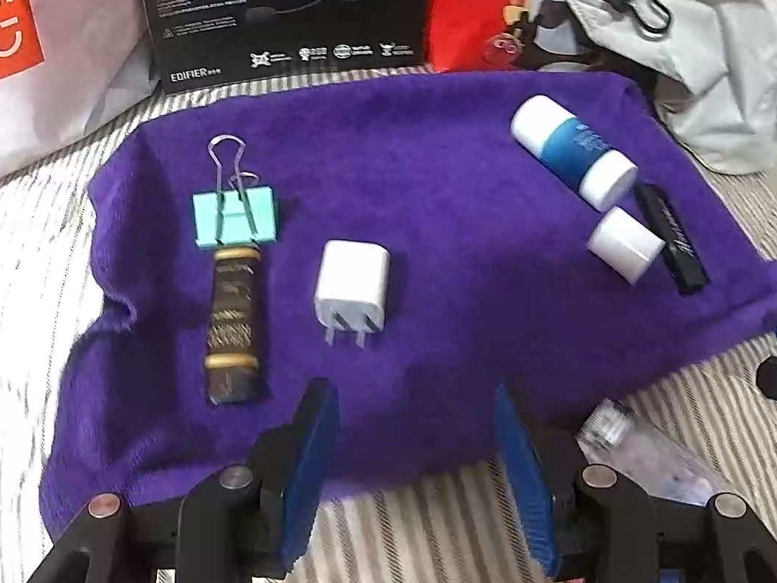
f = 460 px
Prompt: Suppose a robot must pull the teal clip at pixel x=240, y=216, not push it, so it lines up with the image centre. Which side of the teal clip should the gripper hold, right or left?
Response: right

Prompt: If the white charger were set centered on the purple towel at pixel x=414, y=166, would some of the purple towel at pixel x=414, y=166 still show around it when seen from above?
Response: yes

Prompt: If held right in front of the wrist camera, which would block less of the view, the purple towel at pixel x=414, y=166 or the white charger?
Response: the white charger

